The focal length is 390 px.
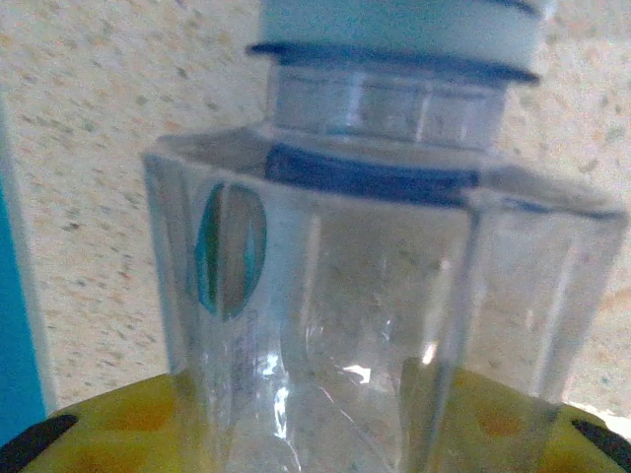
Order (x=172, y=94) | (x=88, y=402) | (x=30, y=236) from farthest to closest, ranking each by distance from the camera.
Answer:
(x=30, y=236) → (x=172, y=94) → (x=88, y=402)

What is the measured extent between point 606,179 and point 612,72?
0.069 feet

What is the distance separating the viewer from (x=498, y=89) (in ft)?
0.265

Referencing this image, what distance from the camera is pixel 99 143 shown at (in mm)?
113

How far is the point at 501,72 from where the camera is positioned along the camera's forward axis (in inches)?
3.14

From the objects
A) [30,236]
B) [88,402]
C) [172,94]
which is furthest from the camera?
[30,236]

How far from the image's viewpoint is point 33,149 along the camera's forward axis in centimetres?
12.0

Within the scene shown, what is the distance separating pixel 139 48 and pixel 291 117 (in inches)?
1.76

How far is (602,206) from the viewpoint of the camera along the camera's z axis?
8.1cm

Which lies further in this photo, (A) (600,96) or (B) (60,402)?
(B) (60,402)

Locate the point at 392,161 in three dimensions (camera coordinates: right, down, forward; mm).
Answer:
(19, -18, 94)

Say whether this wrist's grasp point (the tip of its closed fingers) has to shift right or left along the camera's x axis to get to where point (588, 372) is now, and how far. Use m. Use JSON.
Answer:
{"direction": "right", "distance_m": 0.064}

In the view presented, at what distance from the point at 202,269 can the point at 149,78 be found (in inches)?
2.15

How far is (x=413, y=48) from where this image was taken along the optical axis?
0.083 metres

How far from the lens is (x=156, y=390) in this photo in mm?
72

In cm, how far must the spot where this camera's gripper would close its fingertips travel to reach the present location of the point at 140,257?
6.8

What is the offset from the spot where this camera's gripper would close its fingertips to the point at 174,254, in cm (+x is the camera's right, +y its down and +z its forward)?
(-4.4, -2.9, 2.2)

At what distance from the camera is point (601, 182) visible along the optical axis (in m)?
0.080

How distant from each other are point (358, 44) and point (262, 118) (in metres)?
0.029

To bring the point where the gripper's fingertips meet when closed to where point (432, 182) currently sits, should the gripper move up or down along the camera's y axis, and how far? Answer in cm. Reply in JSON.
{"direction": "up", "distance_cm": 4.7}

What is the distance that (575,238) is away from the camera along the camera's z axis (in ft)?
0.282

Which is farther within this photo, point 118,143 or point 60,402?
point 60,402

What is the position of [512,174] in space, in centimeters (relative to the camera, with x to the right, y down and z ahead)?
(4.4, -1.4, 8.6)

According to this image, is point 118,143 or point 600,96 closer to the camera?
point 600,96

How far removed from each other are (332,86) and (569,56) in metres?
0.050

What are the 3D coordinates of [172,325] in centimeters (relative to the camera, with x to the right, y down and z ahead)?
(-4.6, 2.9, 12.2)

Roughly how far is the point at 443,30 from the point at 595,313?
0.072 m
